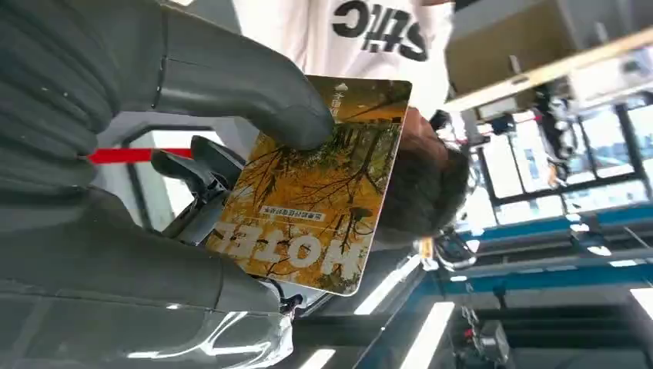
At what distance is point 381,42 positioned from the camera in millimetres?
570

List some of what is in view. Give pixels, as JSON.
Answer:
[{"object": "card", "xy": [320, 191]}]

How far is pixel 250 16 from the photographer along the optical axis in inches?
19.12

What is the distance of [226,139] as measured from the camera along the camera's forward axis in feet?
4.38

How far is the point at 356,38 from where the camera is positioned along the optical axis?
1.785 feet

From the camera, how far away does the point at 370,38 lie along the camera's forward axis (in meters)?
0.56
